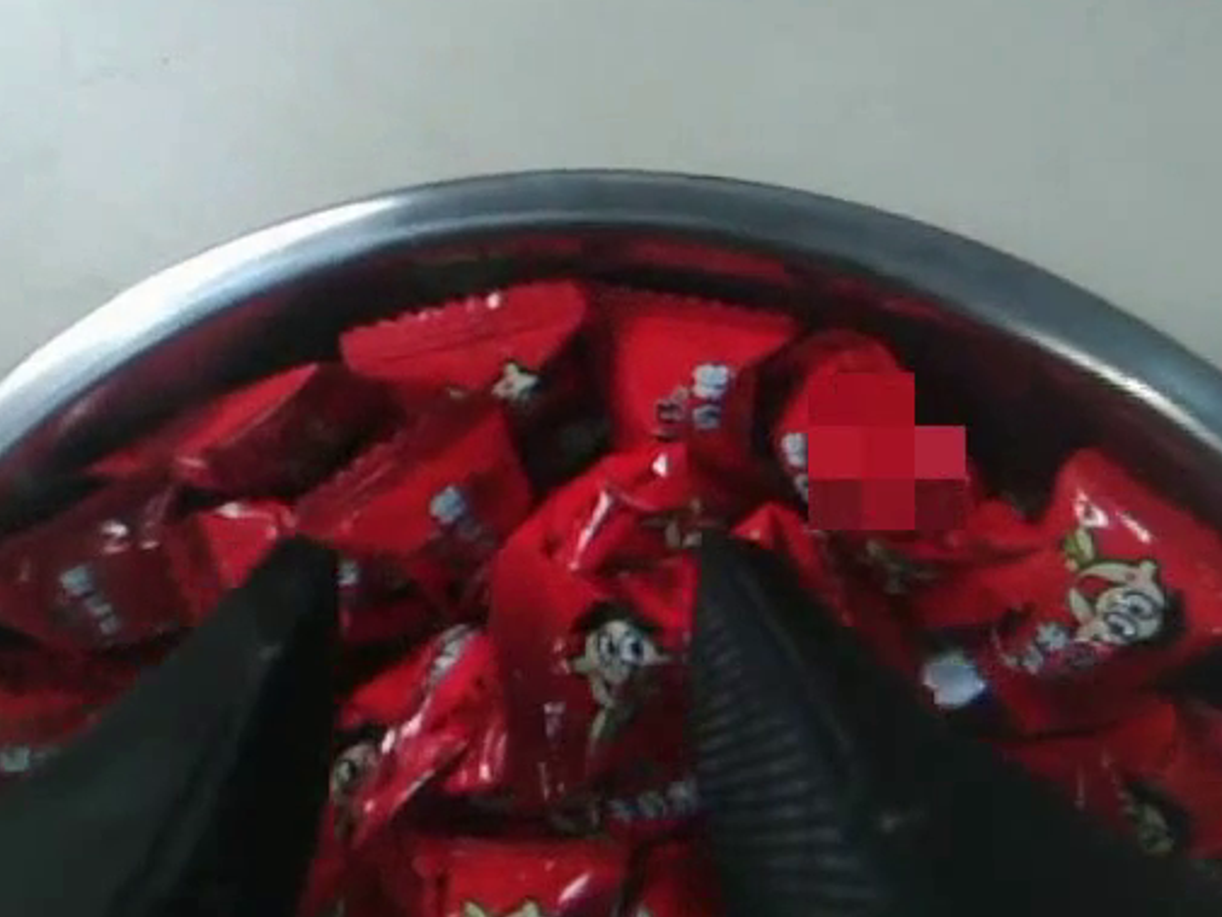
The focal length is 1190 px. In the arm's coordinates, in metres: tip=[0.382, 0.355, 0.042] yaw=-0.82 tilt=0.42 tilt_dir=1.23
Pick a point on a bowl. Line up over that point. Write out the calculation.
Bowl: pixel (1024, 356)
Spot straight below the gripper: (568, 559)
Offset right in the picture ≈ 0.054 m
Offset up in the picture ≈ 0.028 m
Picture right, in the arm's axes = (cos(yaw), sin(yaw)) = (cos(-0.82), sin(-0.82)) = (0.682, -0.731)
Picture up, in the arm's axes = (-sin(yaw), cos(yaw)) = (0.731, 0.682)
Move = offset right × picture right + offset up × picture up = 0.054 × (0.682, -0.731) + 0.028 × (0.731, 0.682) = (0.057, -0.020) m
New position = tip + move = (0.382, 0.355) + (0.057, -0.020) = (0.439, 0.335) m
Length of the move = √(0.057² + (-0.020)²) = 0.060 m
Already lined up (within 0.02 m)? 0.060 ≥ 0.02, so no
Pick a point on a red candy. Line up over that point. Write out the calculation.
Red candy: pixel (83, 584)
Spot straight below the gripper: (568, 559)
Offset right in the picture ≈ -0.064 m
Offset up in the picture ≈ -0.005 m
Picture right, in the arm's axes = (cos(yaw), sin(yaw)) = (cos(-0.82), sin(-0.82)) = (0.682, -0.731)
Picture up, in the arm's axes = (-sin(yaw), cos(yaw)) = (0.731, 0.682)
Move = offset right × picture right + offset up × picture up = -0.064 × (0.682, -0.731) + (-0.005) × (0.731, 0.682) = (-0.047, 0.043) m
New position = tip + move = (0.382, 0.355) + (-0.047, 0.043) = (0.335, 0.398) m
Length of the move = √((-0.047)² + 0.043²) = 0.064 m
Already lined up (within 0.02 m)? 0.064 ≥ 0.02, so no
